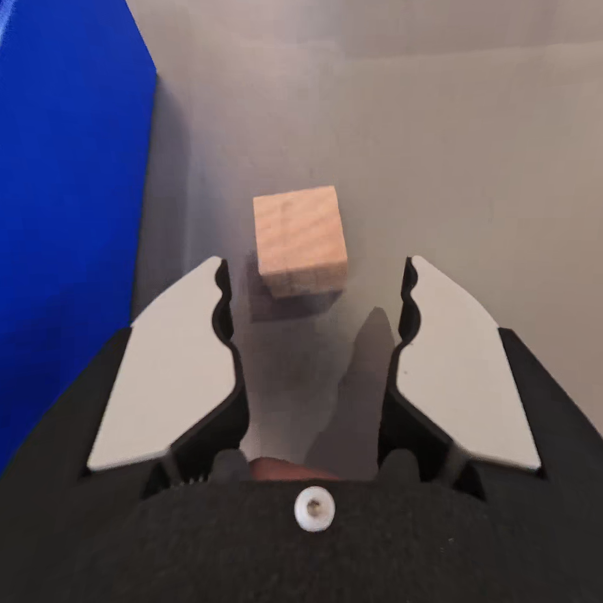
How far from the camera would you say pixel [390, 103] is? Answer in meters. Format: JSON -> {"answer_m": 0.204}
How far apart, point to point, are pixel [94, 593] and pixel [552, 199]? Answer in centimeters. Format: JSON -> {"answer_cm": 23.3}
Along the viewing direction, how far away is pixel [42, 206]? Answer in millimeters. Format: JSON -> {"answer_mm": 118}
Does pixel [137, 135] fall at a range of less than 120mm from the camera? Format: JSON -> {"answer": false}
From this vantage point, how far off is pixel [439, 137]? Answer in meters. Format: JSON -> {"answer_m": 0.193}
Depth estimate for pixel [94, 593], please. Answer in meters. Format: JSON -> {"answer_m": 0.045}
